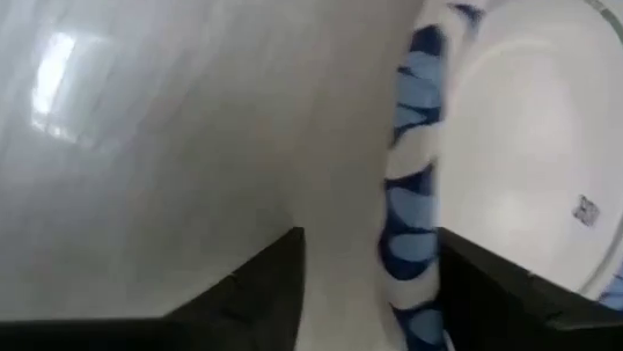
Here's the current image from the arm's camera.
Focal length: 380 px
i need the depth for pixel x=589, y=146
Looks like 15.0 cm.
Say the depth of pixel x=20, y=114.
That's 8.3 cm.
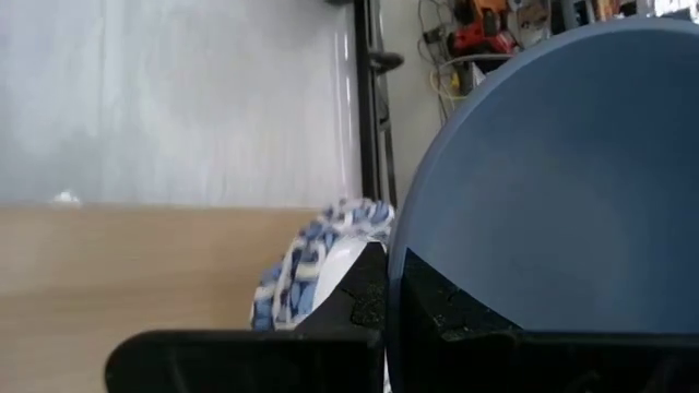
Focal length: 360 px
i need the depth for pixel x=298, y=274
Looks like 20.0 cm.
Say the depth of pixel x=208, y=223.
That's 22.9 cm.
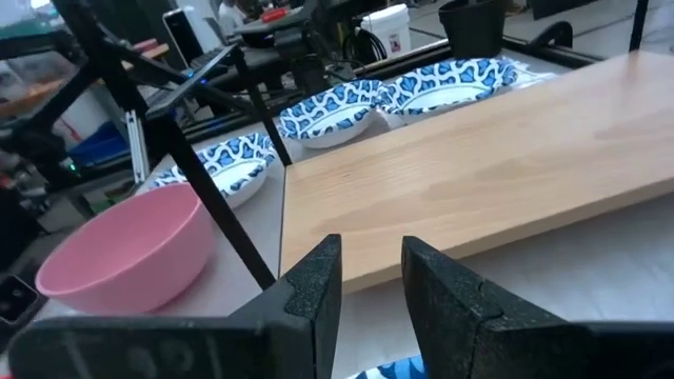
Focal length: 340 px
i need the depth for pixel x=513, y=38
Looks like 57.5 cm.
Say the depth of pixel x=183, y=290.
That's 29.6 cm.
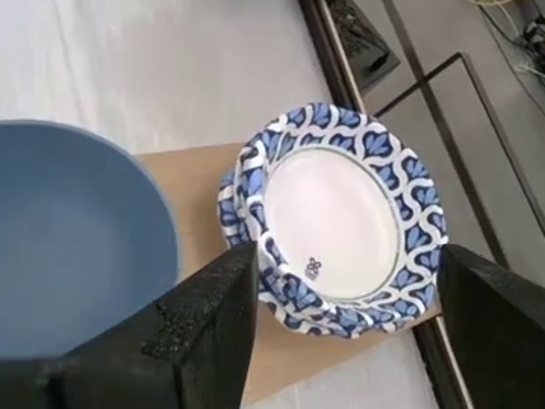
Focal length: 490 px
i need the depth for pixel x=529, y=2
Looks like 274.3 cm.
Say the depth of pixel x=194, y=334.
That's 6.6 cm.
